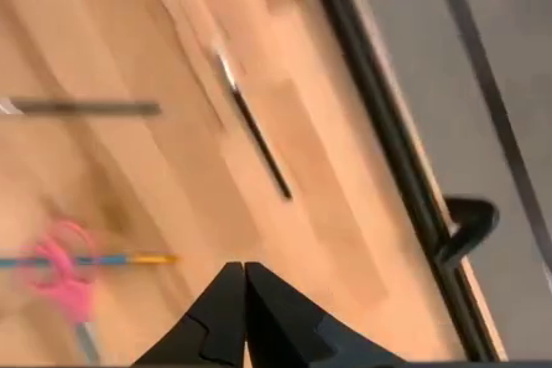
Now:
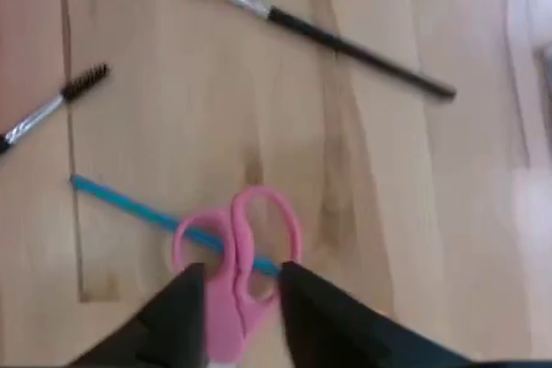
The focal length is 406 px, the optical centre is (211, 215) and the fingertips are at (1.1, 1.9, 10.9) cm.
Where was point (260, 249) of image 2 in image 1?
[74, 253]
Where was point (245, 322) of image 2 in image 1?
[81, 297]
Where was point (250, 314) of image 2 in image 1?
[84, 291]
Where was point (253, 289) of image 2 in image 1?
[79, 277]
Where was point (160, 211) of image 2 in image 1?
[5, 257]
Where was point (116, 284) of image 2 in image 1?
out of view
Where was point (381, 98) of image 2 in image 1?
[114, 128]
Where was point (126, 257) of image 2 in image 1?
out of view
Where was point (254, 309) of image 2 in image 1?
[83, 288]
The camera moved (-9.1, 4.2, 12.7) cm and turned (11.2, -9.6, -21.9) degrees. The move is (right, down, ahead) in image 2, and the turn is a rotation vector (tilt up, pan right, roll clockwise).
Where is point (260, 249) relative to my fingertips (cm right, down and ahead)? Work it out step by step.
Same point in image 1: (74, 253)
Lens distortion: small
Corrected for the turn = (74, 253) rotated by (-11.2, 9.6, 21.9) degrees = (124, 289)
Shift in x = 124 - 260 = -136 px
Pixels from centre = 124 - 211 = -87 px
Depth = (focal length * move right - pixels from centre * move ahead) / shift = (406 * (-9.1) - (-87) * 12.7) / (-136) = (-3694.6 - (-1104.9)) / (-136) = -2589.7 / (-136) = 19.0 cm
Right of the camera = (x - centre x) * depth / focal length = (260 - 211) * 19.0 / 406 = 2.3 cm
Down from the camera = (y - centre y) * depth / focal length = (249 - 215) * 19.0 / 406 = 1.6 cm
From the fingertips = (right, down, depth) - fingertips = (2.3, 1.6, 19.0) - (1.1, 1.9, 10.9) = (1.2, -0.3, 8.1) cm
Between the fingers? no
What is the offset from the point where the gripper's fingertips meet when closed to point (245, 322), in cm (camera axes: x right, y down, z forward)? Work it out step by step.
Same point in image 1: (81, 297)
Lens distortion: small
Corrected for the turn = (81, 297) rotated by (-11.2, 9.6, 21.9) degrees = (111, 333)
Shift in x = 111 - 245 = -134 px
Pixels from centre = 111 - 211 = -100 px
Depth = (focal length * move right - pixels from centre * move ahead) / shift = (406 * (-9.1) - (-100) * 12.7) / (-134) = (-3694.6 - (-1270)) / (-134) = -2424.6 / (-134) = 18.1 cm
Right of the camera = (x - centre x) * depth / focal length = (245 - 211) * 18.1 / 406 = 1.5 cm
Down from the camera = (y - centre y) * depth / focal length = (322 - 215) * 18.1 / 406 = 4.8 cm
From the fingertips = (right, down, depth) - fingertips = (1.5, 4.8, 18.1) - (1.1, 1.9, 10.9) = (0.4, 2.9, 7.2) cm
Between the fingers? no
